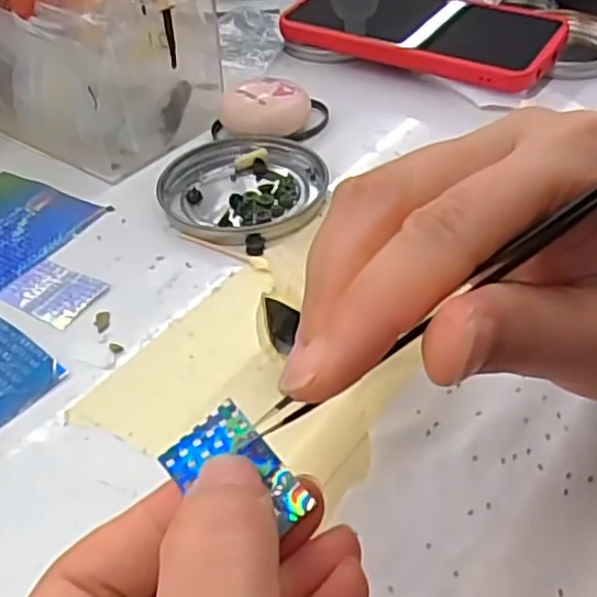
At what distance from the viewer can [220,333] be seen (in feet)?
0.892

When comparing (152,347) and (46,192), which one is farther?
(46,192)

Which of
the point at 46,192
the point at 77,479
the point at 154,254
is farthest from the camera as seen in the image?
the point at 46,192

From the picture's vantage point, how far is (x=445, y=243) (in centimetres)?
13.8

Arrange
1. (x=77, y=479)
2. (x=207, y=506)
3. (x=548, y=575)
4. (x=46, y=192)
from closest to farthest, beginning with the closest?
(x=207, y=506), (x=548, y=575), (x=77, y=479), (x=46, y=192)

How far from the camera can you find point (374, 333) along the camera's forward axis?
0.137 m

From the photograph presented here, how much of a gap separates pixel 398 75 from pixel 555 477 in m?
0.281

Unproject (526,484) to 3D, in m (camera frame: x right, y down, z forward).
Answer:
(0.070, 0.057, 0.217)

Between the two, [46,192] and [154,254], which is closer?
[154,254]

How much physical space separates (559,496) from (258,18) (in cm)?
37.0

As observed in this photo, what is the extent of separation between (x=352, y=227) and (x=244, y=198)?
185 millimetres

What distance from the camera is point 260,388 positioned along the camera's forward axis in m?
0.255

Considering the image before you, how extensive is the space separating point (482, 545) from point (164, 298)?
15.6 cm

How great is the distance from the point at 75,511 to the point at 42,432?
3.6cm

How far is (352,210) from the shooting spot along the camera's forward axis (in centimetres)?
15.5

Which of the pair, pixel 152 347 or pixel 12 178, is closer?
pixel 152 347

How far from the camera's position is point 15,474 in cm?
23.3

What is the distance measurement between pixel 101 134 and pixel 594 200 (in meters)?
0.268

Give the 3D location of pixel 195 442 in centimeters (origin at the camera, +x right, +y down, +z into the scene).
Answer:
(-2.2, 3.1, 15.3)

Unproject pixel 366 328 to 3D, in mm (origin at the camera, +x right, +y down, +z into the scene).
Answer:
(13, 6, 137)

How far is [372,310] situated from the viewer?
137 mm

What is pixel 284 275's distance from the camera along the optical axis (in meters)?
0.234

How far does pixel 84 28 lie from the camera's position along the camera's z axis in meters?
0.368
